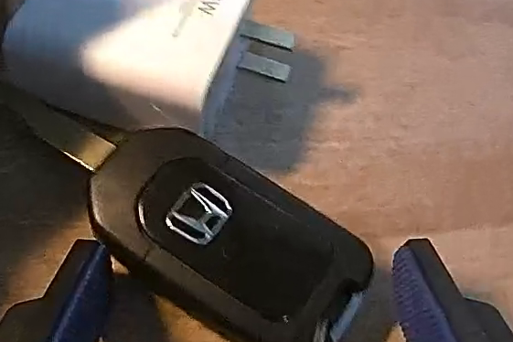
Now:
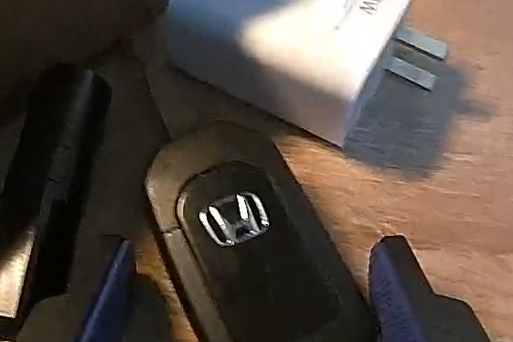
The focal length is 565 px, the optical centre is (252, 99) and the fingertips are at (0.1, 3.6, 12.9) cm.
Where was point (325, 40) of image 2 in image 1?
[165, 48]
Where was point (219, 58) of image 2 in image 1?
[60, 82]
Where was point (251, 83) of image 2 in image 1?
[96, 102]
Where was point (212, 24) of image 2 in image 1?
[49, 47]
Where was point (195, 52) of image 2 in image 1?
[36, 78]
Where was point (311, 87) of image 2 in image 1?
[155, 98]
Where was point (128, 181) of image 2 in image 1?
out of view
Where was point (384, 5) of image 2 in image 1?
[224, 2]
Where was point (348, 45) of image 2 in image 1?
[190, 50]
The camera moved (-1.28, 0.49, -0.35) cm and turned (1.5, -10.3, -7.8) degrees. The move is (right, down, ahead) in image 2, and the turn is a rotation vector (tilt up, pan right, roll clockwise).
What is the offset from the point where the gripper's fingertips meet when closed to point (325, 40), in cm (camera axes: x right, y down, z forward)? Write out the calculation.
In image 1: (165, 48)
Lens distortion: small
Without the rotation = (165, 48) rotated by (-1.5, 10.3, 7.8) degrees = (274, 59)
Shift in x = 274 - 325 = -51 px
Pixels from centre = 274 - 252 = 22 px
Depth = (focal length * move right - pixels from centre * move ahead) / shift = (565 * (-1.28) - 22 * (-0.35)) / (-51) = (-723.2 - (-7.7)) / (-51) = -715.5 / (-51) = 14.0 cm
Right of the camera = (x - centre x) * depth / focal length = (325 - 252) * 14.0 / 565 = 1.8 cm
Down from the camera = (y - centre y) * depth / focal length = (40 - 99) * 14.0 / 565 = -1.5 cm
From the fingertips = (right, down, depth) - fingertips = (1.8, -1.5, 14.0) - (0.1, 3.6, 12.9) = (1.7, -5.1, 1.1) cm
If I closed now, would that point be between the fingertips? no
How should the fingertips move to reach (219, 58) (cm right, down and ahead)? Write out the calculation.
In image 1: (60, 82)
Lens distortion: too large to triangulate
Depth ~ 14.9 cm
Right of the camera = (x - centre x) * depth / focal length = (219 - 252) * 14.9 / 565 = -0.9 cm
Down from the camera = (y - centre y) * depth / focal length = (58 - 99) * 14.9 / 565 = -1.1 cm
From the fingertips = (right, down, depth) - fingertips = (-0.9, -1.1, 14.9) - (0.1, 3.6, 12.9) = (-1.0, -4.7, 2.0) cm
If I closed now, would that point be between the fingertips? no
